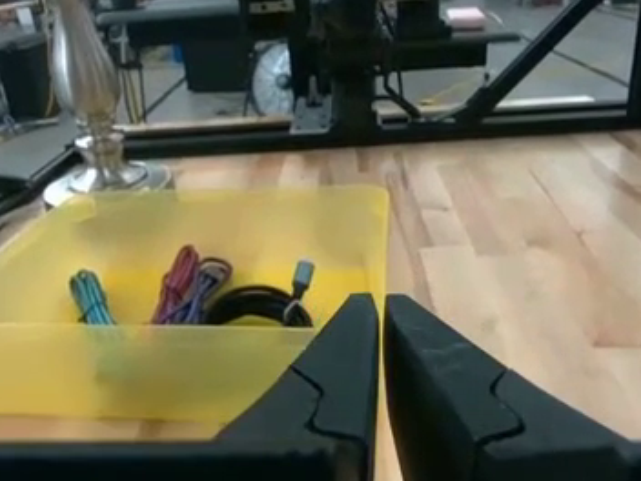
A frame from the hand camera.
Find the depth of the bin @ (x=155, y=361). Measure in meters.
0.324 m
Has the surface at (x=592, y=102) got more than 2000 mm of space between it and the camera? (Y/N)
N
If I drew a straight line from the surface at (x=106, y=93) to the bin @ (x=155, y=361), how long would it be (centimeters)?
35.9 cm
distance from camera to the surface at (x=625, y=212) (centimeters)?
55.8 cm
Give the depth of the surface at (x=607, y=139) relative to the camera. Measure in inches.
29.1 in
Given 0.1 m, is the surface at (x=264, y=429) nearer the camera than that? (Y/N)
Y
